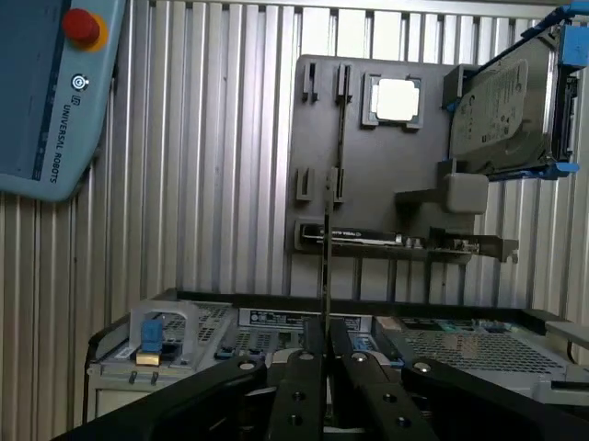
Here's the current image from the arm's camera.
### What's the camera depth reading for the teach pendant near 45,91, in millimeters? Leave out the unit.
357

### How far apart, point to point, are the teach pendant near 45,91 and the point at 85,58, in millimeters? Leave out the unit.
52

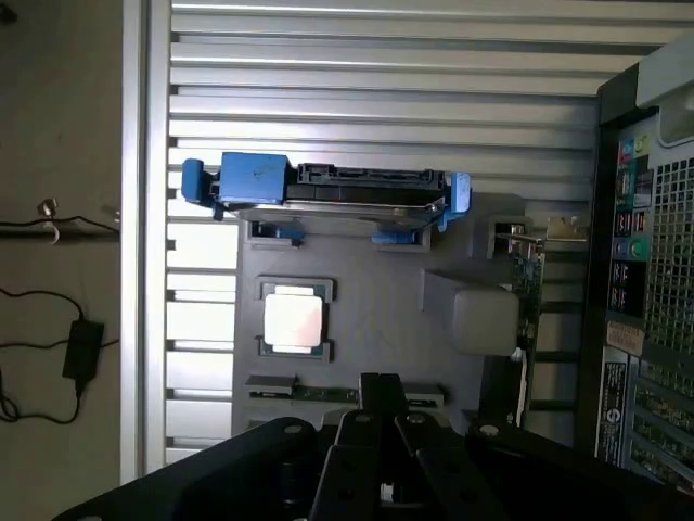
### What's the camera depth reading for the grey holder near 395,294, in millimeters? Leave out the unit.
325

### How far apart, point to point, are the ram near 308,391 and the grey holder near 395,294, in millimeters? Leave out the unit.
99

